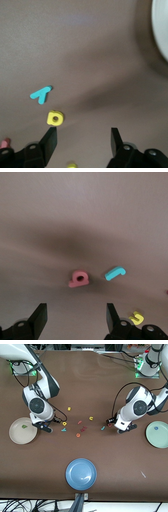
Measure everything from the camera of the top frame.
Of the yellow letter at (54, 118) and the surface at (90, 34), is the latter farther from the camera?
No.
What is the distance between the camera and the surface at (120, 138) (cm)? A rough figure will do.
13 cm.
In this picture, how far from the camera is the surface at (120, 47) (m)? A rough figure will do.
0.20 m.
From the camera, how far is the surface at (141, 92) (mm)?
226 mm.
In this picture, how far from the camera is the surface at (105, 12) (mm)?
192 mm.
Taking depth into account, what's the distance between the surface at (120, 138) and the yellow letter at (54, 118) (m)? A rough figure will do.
0.14 m.
